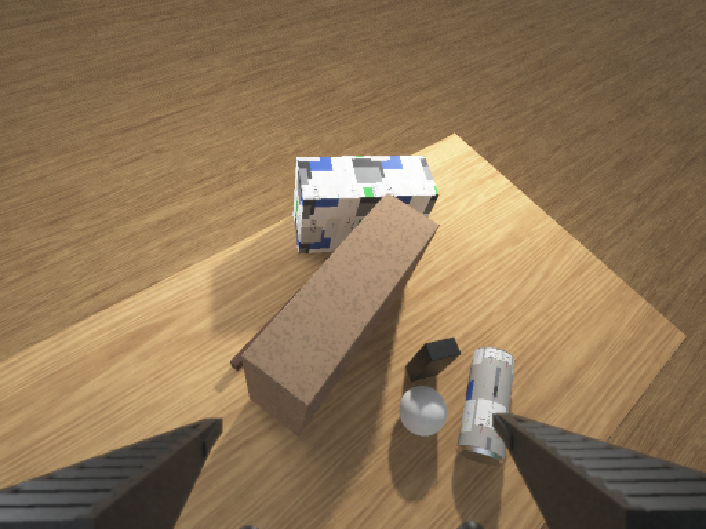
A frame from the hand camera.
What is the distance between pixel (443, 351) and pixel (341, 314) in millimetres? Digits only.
147
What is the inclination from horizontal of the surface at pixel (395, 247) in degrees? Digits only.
0
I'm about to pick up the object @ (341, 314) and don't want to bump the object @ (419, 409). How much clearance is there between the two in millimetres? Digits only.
76
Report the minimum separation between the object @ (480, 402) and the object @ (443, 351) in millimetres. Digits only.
35
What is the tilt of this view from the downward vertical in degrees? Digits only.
33
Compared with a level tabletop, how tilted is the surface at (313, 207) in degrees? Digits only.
90
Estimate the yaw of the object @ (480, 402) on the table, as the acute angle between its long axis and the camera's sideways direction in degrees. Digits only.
72
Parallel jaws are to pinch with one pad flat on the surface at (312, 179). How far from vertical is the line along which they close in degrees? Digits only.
0
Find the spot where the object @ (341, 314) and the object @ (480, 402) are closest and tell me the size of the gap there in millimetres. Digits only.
125
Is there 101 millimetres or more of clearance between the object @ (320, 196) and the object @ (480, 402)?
yes
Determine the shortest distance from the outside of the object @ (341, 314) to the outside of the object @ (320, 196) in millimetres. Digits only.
19
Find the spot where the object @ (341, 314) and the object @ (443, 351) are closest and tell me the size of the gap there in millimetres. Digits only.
61
